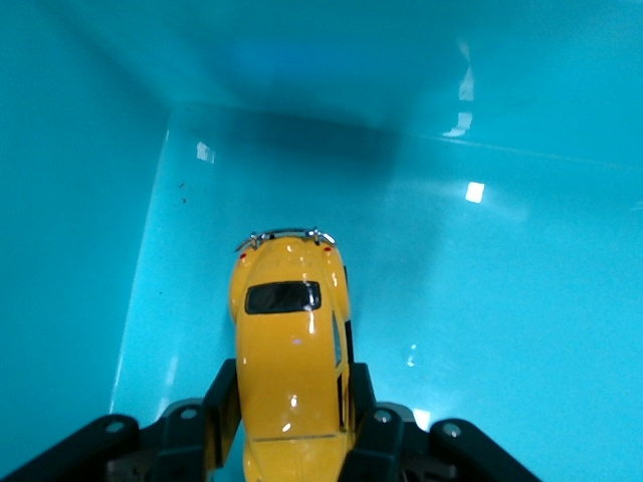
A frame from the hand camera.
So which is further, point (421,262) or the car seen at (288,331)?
Point (421,262) is more distant.
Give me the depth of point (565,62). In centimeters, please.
About 13.5 cm.
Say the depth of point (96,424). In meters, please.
Maybe 0.110 m.
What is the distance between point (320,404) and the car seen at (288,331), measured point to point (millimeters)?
Close to 28 mm.
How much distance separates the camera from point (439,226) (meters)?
About 0.196 m.
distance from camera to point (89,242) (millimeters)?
Point (89,242) sits about 170 mm away.
